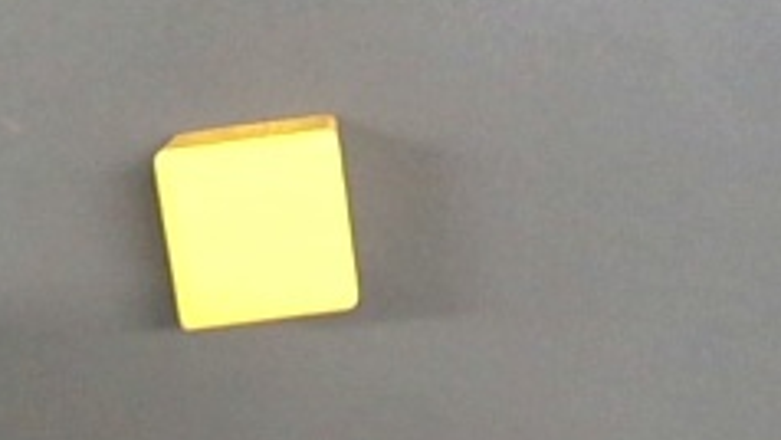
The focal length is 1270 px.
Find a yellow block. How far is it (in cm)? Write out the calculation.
Location: (251, 195)
Endpoints: (243, 125), (269, 320)
Span in the image = √((269 − 243)² + (320 − 125)²) = 197 px
Real span ≈ 5.3 cm
Distance from the camera = focal length × real span ÷ span in the image = 1270 × 5.3 ÷ 197 = 34.2 cm
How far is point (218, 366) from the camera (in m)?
0.406
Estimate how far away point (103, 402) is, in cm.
40.9
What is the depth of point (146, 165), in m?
0.390
